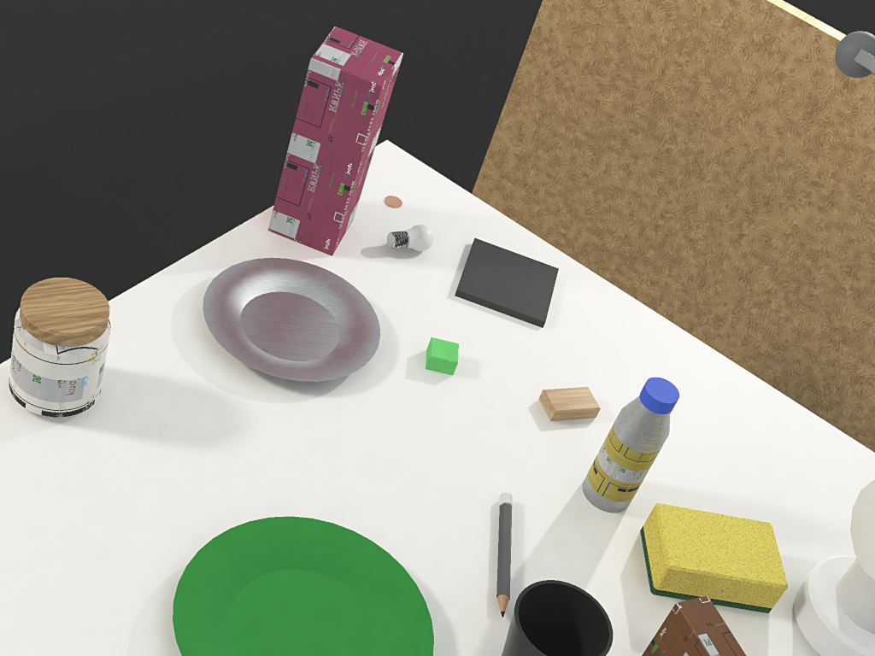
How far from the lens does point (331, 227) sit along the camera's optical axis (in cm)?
130.2

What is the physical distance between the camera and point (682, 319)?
5.848 feet

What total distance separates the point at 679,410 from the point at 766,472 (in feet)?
0.325

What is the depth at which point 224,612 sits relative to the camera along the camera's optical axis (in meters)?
0.980

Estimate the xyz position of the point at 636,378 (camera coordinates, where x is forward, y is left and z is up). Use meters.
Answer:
(1.315, -0.193, -0.049)

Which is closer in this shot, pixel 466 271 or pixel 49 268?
pixel 466 271

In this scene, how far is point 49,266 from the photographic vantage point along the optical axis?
2363mm

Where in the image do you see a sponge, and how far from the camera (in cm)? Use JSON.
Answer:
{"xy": [713, 558], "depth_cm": 111.1}

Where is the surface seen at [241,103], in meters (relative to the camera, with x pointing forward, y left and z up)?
(2.895, 0.419, 0.479)

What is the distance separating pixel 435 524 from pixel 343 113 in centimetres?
38.3

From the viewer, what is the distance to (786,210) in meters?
1.631

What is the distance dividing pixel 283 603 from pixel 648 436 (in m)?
0.328

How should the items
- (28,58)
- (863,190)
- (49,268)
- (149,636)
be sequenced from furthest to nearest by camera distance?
(28,58)
(49,268)
(863,190)
(149,636)

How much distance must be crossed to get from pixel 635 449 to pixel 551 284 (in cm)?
29.8

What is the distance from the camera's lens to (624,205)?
1.755m

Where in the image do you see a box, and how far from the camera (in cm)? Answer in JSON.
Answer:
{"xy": [333, 139], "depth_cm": 124.3}

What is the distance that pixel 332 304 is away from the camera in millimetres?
1260

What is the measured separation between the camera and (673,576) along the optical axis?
1098mm

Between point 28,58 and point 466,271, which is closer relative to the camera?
point 466,271
